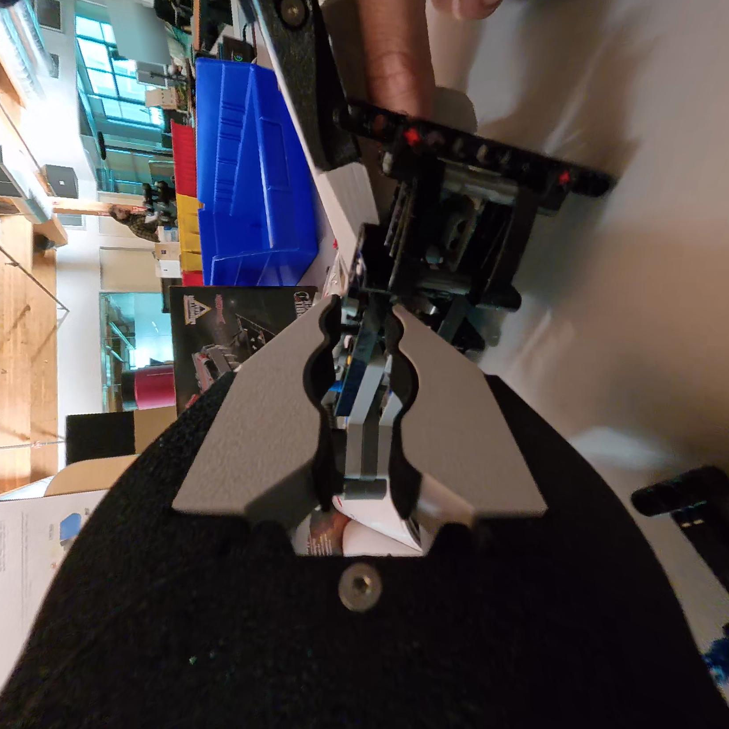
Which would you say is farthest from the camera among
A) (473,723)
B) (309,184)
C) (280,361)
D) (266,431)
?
(309,184)

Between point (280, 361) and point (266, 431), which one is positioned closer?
point (266, 431)

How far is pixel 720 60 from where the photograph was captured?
8.4 centimetres

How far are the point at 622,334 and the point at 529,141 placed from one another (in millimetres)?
82

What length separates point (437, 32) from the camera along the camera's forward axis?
173mm

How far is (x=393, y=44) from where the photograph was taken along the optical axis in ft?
0.294

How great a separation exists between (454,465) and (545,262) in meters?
0.099

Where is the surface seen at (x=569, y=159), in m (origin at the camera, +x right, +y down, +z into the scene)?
(0.072, -0.073, 0.121)

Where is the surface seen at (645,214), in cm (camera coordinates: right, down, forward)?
(8.3, -4.5, 10.3)

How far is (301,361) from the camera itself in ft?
0.328

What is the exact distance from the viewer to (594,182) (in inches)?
4.17

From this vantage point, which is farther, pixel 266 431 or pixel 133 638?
pixel 266 431

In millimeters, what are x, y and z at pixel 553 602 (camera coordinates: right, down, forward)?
(26, 32, 51)

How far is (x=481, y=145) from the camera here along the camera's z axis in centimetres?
9.4

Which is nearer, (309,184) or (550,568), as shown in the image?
(550,568)

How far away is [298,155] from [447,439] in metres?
0.378

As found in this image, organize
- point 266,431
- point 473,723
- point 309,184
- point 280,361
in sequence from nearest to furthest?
point 473,723 < point 266,431 < point 280,361 < point 309,184

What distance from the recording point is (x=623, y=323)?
112 millimetres

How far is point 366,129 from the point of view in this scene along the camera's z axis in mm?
91

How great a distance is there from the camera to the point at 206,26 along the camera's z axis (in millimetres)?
2348

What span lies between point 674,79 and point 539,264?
0.200ft

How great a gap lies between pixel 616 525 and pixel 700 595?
74 millimetres

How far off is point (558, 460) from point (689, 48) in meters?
0.114
